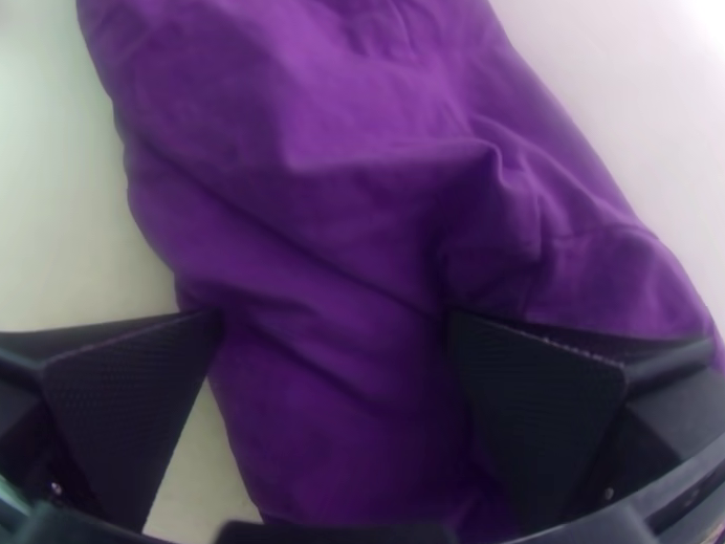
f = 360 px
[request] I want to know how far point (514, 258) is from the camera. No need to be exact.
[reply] 87 mm.
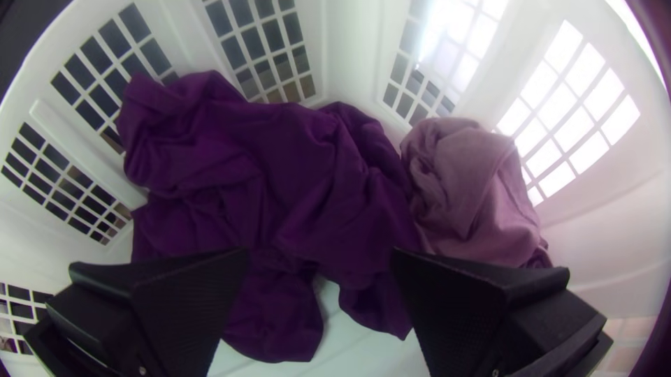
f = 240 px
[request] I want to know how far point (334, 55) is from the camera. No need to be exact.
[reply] 234 mm.
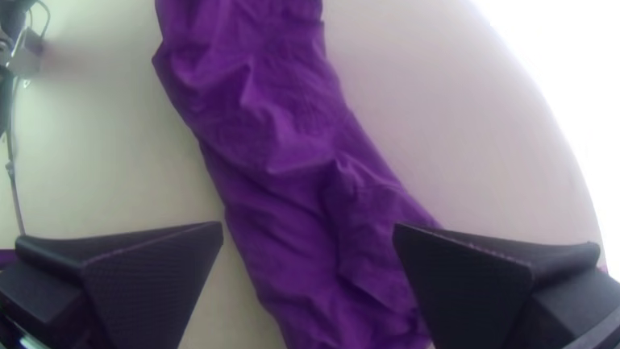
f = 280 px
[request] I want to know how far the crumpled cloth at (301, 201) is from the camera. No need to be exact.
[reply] 205 mm.
